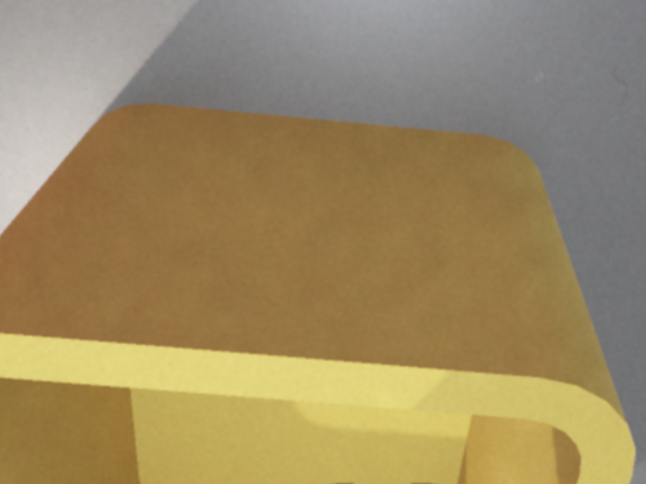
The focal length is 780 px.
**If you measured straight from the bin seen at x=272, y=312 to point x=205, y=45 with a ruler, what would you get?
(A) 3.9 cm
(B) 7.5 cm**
B

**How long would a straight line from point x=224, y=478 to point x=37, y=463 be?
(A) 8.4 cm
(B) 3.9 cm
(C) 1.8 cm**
A

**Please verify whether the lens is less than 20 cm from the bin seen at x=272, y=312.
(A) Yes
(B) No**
A

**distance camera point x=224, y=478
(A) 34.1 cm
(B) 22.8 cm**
B

